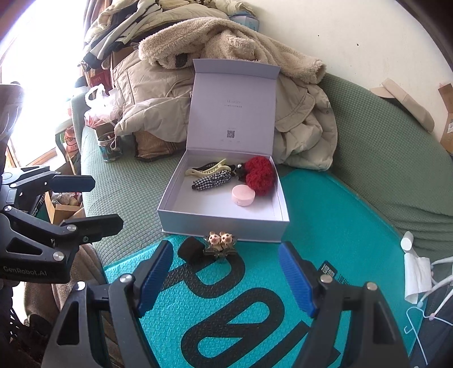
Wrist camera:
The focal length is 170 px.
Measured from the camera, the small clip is 27 cm away.
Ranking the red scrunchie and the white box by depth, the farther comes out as the red scrunchie.
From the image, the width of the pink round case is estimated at 5 cm.
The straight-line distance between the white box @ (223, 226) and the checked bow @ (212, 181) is 14 cm.
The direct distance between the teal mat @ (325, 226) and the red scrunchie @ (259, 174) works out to 20 cm.
